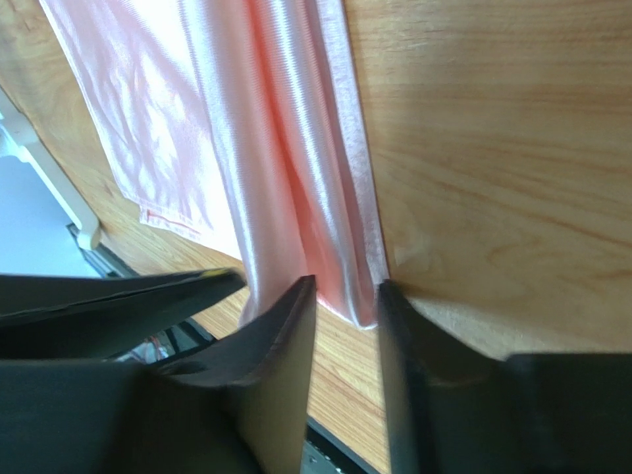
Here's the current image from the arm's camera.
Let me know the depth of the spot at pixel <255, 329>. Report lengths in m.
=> 0.096 m
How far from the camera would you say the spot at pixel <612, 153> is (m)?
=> 0.077 m
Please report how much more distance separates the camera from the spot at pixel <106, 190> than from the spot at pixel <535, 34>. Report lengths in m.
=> 0.347 m
